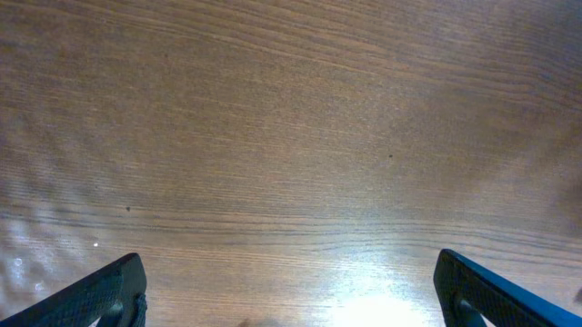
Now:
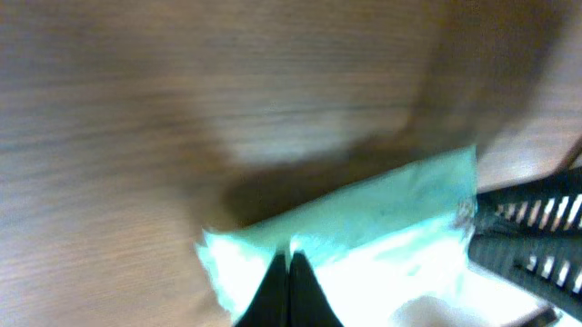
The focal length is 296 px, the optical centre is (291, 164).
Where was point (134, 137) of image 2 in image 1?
[391, 229]
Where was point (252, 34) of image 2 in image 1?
[429, 205]
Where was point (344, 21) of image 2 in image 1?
[456, 202]
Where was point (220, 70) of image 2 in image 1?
[418, 214]
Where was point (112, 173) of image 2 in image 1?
[383, 238]
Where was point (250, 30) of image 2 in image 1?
[428, 204]
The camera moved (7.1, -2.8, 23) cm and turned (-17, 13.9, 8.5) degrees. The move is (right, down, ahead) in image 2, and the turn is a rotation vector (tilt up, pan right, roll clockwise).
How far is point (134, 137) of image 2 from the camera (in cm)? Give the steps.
In image 1: (391, 229)
Lens distortion: small
Corrected for the turn = (391, 229) rotated by (17, -13.9, -8.5) degrees = (316, 130)
Disparity in x = 316 - 134 = 182 px
Pixels from centre = 316 - 291 = 25 px
Depth = (focal length × move right - pixels from centre × move ahead) / disparity = (296 × 7.1 - 25 × 23) / 182 = (2101.6 - 575) / 182 = 1526.6 / 182 = 8.4 cm
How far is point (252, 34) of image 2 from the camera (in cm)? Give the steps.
In image 1: (429, 205)
Lens distortion: small
Corrected for the turn = (429, 205) rotated by (17, -13.9, -8.5) degrees = (348, 102)
Disparity in x = 348 - 252 = 96 px
Pixels from centre = 348 - 291 = 57 px
Depth = (focal length × move right - pixels from centre × move ahead) / disparity = (296 × 7.1 - 57 × 23) / 96 = (2101.6 - 1311) / 96 = 790.6 / 96 = 8.2 cm
